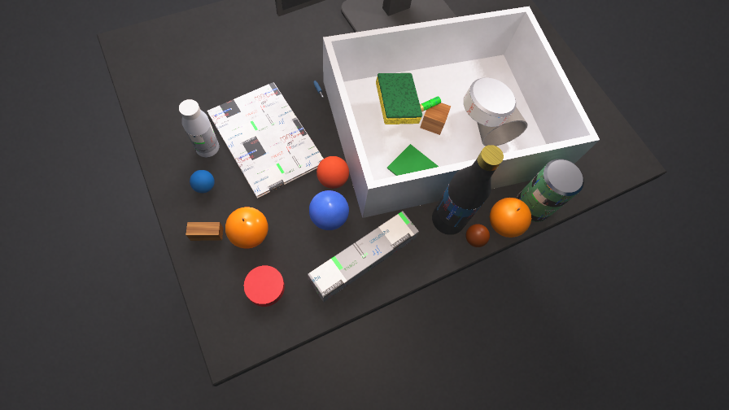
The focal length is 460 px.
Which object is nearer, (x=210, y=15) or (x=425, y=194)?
(x=425, y=194)

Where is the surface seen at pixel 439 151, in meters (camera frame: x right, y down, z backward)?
(0.142, -0.101, -0.858)

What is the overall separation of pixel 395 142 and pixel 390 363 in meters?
0.707

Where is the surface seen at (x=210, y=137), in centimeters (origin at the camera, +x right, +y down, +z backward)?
(-26.3, -11.6, -77.6)

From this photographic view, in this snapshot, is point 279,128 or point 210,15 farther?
point 210,15

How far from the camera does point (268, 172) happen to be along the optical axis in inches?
31.71

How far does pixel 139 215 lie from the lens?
1.395 meters

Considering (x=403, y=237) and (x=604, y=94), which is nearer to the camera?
(x=403, y=237)

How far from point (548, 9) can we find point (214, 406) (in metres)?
1.897

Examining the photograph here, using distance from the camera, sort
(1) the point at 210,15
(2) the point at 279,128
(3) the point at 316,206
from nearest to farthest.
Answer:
(3) the point at 316,206
(2) the point at 279,128
(1) the point at 210,15

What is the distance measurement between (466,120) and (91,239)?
1145 millimetres

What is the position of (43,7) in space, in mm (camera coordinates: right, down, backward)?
(-1182, -727, -1676)

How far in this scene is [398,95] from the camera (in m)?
0.808

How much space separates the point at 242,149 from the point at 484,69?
1.701ft

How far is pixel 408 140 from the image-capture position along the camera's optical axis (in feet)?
2.830

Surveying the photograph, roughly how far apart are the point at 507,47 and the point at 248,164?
0.580 meters

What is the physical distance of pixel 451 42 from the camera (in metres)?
0.882

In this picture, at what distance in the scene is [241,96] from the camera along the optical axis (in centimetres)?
86.4

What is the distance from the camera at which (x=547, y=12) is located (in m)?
1.872

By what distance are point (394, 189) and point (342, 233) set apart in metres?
0.129

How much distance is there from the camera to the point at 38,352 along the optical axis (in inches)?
48.17

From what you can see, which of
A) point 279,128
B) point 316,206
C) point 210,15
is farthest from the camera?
point 210,15

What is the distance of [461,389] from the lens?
1.273 metres
